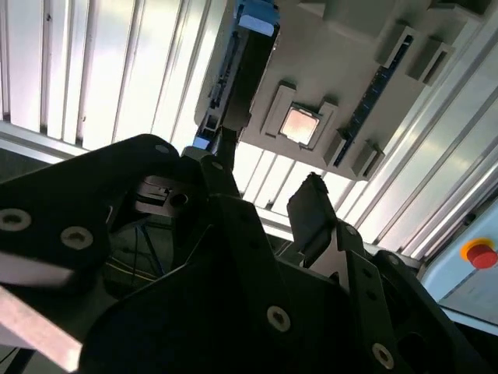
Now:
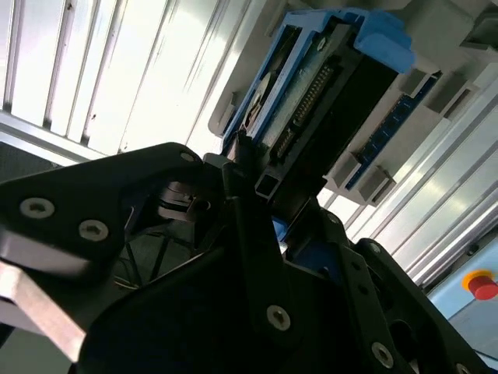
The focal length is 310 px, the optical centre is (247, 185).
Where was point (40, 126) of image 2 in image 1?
[38, 132]
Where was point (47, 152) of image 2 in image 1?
[45, 155]
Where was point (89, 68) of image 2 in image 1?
[73, 74]
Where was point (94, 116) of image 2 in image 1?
[84, 118]
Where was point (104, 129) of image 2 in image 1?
[96, 130]
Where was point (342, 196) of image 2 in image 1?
[332, 173]
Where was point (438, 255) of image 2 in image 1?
[436, 226]
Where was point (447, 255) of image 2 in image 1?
[446, 227]
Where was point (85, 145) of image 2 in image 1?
[80, 146]
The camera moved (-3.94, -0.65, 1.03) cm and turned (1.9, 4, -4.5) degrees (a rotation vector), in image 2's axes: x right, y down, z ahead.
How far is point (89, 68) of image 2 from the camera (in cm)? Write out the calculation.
Match in image 1: (73, 74)
Lens distortion: small
With the camera's turn undone = (73, 74) rotated by (-1.9, -4, 4.5) degrees = (55, 67)
Shift in x = 55 - 89 = -34 px
Pixels from centre = 55 - 247 = -192 px
Depth = (focal length × move right - pixels from centre × move ahead) / shift = (310 × (-3.94) - (-192) × 1.03) / (-34) = (-1221.4 - (-197.76)) / (-34) = -1023.64 / (-34) = 30.1 cm
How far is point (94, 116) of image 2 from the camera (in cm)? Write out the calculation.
Match in image 1: (84, 118)
Lens distortion: small
With the camera's turn undone = (84, 118) rotated by (-1.9, -4, 4.5) degrees = (62, 112)
Shift in x = 62 - 94 = -32 px
Pixels from centre = 62 - 247 = -185 px
Depth = (focal length × move right - pixels from centre × move ahead) / shift = (310 × (-3.94) - (-185) × 1.03) / (-32) = (-1221.4 - (-190.55)) / (-32) = -1030.85 / (-32) = 32.2 cm
